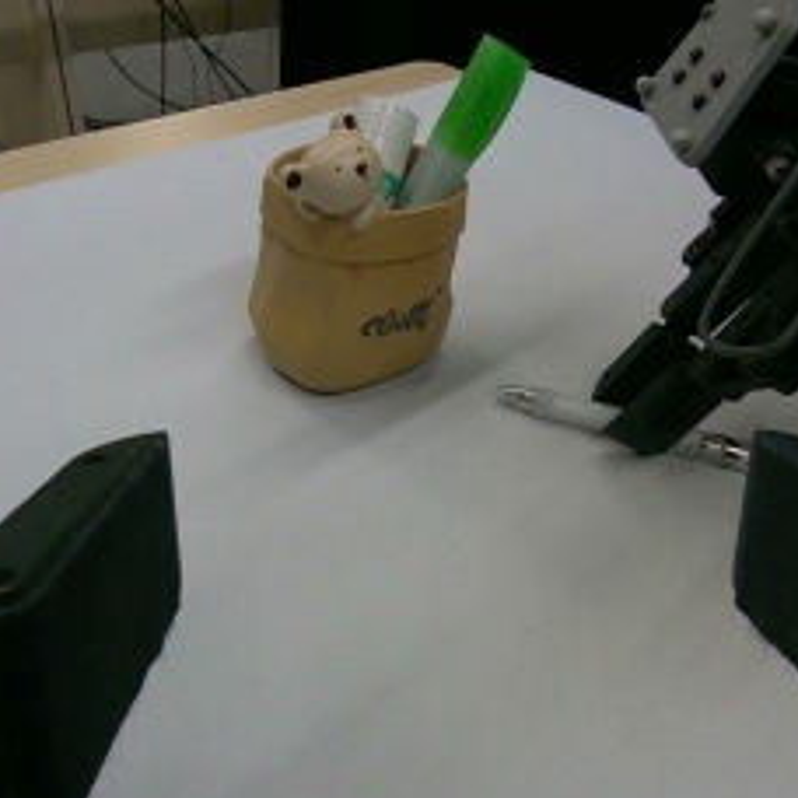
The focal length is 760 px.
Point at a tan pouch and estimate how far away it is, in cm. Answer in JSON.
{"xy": [351, 292], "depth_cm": 27.5}
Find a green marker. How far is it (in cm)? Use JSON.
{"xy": [488, 85], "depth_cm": 27.5}
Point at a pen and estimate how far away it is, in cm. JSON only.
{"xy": [705, 446], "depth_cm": 29.4}
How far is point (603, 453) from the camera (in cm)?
29.8
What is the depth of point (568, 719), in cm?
21.3
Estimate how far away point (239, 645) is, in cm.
22.0
